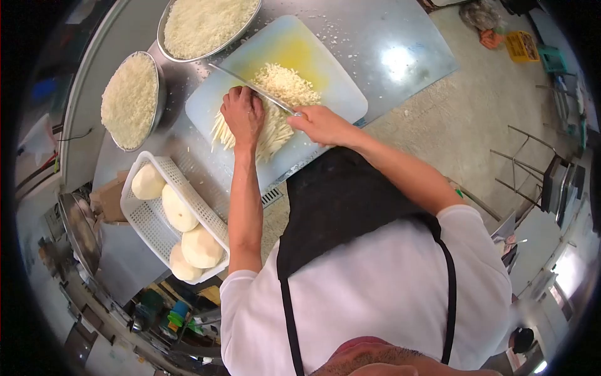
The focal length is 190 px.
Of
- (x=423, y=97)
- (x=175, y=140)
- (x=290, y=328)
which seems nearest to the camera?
(x=290, y=328)

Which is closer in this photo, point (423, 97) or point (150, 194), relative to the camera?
point (150, 194)

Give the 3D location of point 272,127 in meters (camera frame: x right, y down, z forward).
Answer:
(-0.090, -0.139, 0.423)

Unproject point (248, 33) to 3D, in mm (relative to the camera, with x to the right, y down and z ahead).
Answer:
(-171, -422, 379)

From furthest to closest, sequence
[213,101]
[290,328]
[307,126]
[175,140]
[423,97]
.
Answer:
[423,97] → [175,140] → [213,101] → [307,126] → [290,328]

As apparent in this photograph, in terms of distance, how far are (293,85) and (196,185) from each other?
0.43 metres

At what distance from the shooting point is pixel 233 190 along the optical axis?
1.287 feet

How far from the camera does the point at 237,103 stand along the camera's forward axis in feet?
1.18

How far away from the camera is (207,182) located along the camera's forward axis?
548 mm

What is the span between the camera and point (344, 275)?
0.20 meters

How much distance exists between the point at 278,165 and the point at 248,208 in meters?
0.15

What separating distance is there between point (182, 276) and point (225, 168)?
43.2 centimetres

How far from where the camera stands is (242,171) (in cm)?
38.4

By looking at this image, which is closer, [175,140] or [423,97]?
[175,140]

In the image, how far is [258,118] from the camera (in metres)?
0.38

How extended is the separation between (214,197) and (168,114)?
1.069ft

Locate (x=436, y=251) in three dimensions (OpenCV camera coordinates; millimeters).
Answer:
(144, 72, 179)

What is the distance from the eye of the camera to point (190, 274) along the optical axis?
0.54m

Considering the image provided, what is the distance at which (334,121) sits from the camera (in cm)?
32.5

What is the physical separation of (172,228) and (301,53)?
2.546 feet

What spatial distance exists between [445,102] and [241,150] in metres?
1.70

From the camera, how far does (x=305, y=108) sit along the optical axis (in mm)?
361

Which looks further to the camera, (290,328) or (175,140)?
(175,140)
